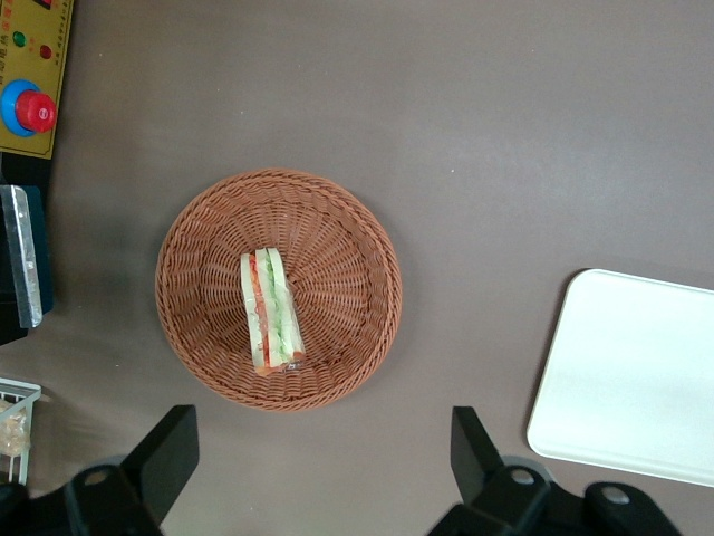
The basket near (190, 257) lies at a distance from the sandwich near (271, 310) of about 137 millimeters.
The surface at (224, 424) is at a depth of 602 millimeters.
The distance between the lens and the basket near (190, 257) is 530 millimeters.
The camera sees the tray near (636, 381) at a depth of 570 millimeters.
